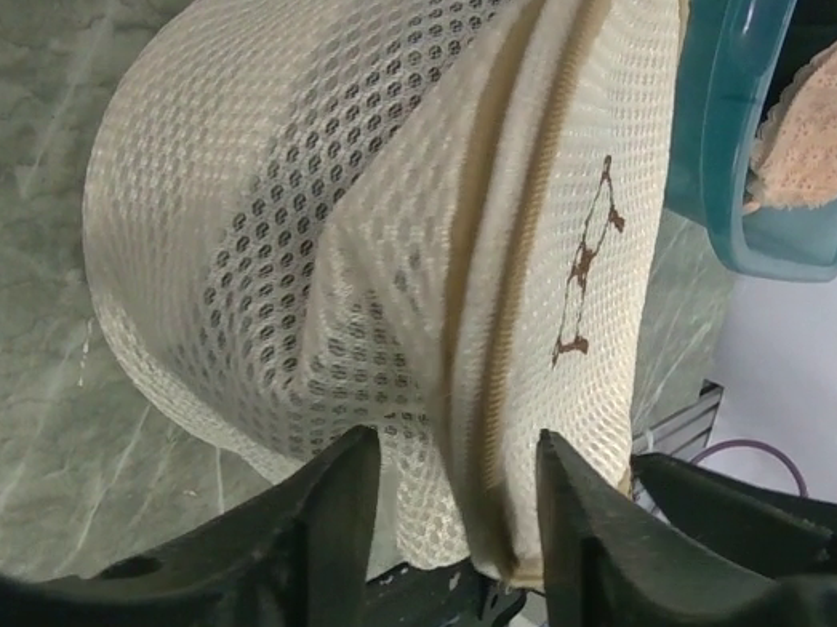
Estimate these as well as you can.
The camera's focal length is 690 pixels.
Within 3 cm, is the end effector aimed at the laundry bag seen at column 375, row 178? Yes or no?

No.

What's the lateral misalignment of the dark garment seen at column 832, row 15 relative to the jaws?

Right 21.5 cm.

How much approach distance remains between the fingertips and the dark garment seen at column 832, row 15?

34.7 cm.

What's the along-axis gap between the gripper tips and the laundry bag?

2.9 cm.

